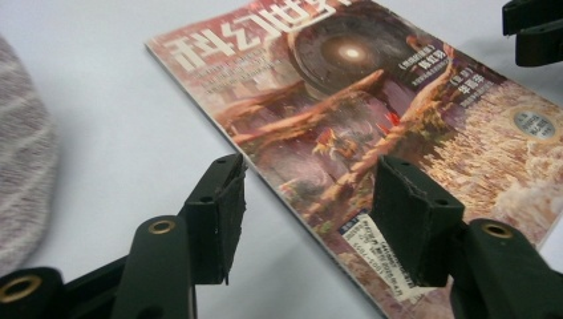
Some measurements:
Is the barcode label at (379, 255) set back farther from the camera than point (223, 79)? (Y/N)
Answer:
N
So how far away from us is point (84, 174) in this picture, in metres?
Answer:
0.153 metres
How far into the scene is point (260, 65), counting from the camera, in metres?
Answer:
0.207 metres
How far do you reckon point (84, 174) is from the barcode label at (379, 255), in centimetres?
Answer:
15.6 centimetres
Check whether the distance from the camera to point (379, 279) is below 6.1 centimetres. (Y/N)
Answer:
N
